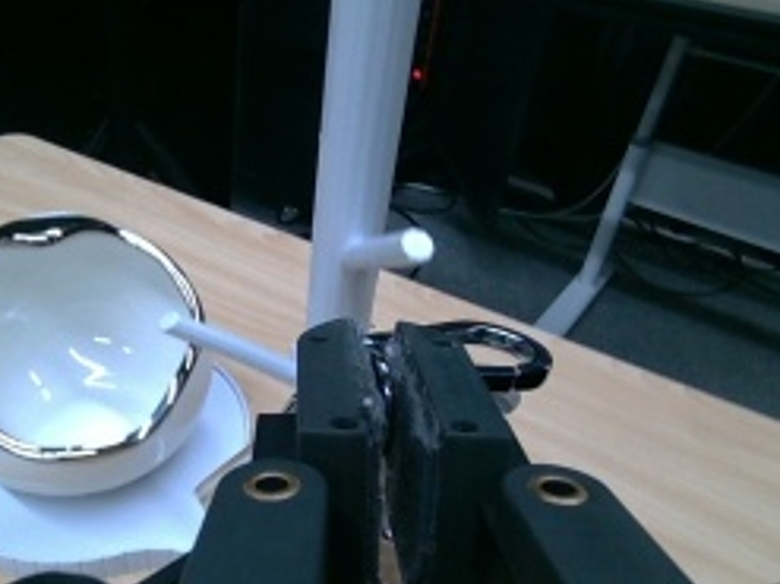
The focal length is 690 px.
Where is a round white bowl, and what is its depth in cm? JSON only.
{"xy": [61, 386], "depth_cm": 36.4}
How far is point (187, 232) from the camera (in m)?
0.567
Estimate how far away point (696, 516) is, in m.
0.367
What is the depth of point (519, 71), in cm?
145.6
